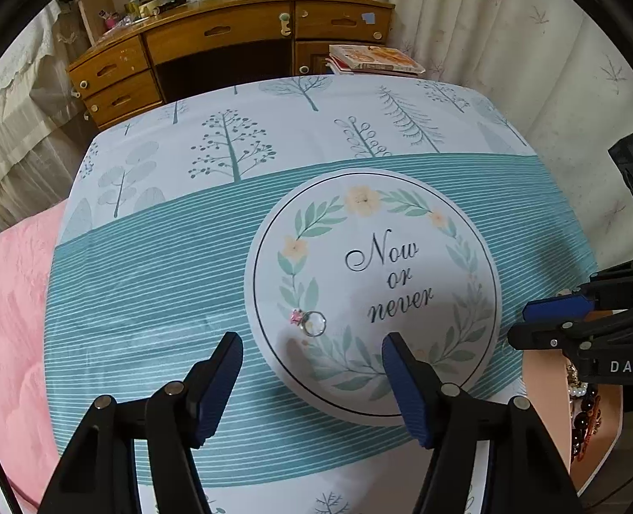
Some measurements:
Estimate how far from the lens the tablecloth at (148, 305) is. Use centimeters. 16.4 cm
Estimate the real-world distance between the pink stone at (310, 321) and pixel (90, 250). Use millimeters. 216 mm
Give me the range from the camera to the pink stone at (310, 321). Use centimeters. 16.7 cm
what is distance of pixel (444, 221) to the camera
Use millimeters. 208 mm
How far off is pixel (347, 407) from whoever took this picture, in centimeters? 14.3 cm
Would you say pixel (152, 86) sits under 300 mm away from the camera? no
